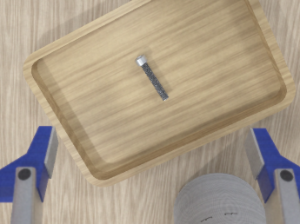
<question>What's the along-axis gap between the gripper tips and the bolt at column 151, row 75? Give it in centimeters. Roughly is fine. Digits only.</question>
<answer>10</answer>
